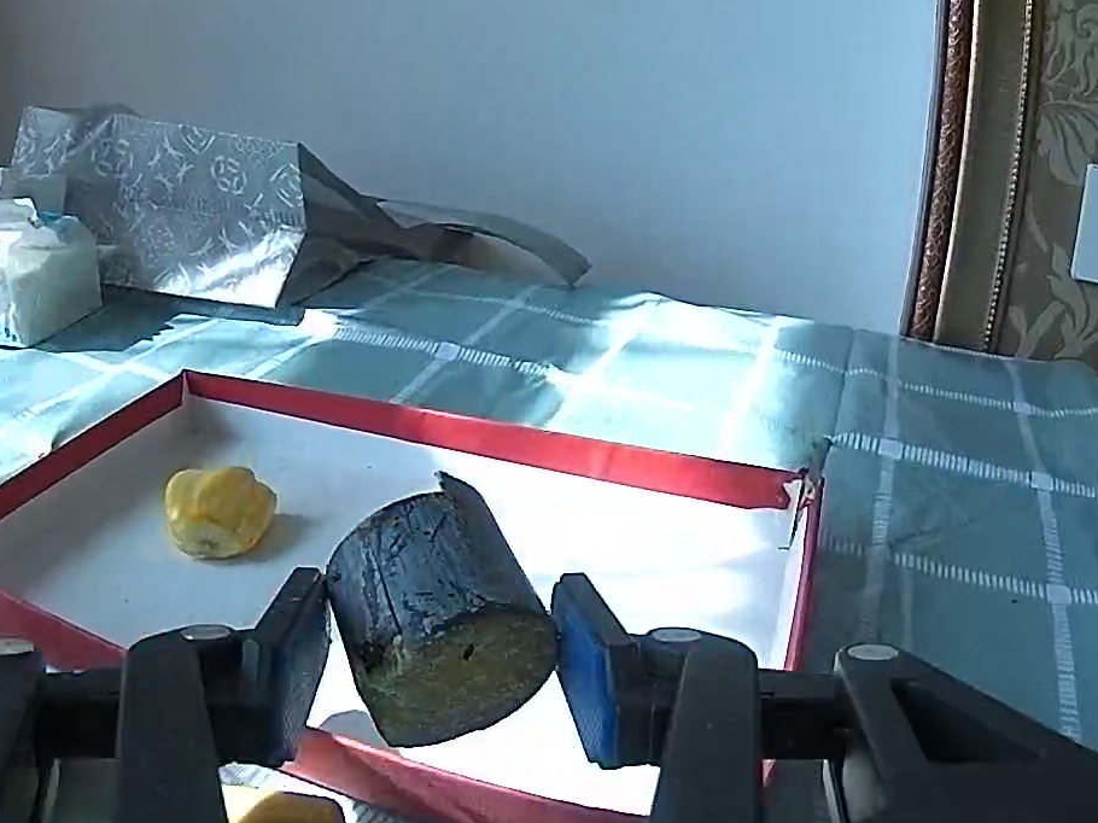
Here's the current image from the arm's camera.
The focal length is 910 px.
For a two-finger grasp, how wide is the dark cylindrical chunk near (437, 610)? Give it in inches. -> 1.1 in
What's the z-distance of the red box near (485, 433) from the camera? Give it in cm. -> 40.7 cm
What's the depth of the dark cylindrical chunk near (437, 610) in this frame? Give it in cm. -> 11.9 cm
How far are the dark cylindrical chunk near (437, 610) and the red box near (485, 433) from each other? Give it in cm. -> 28.9 cm
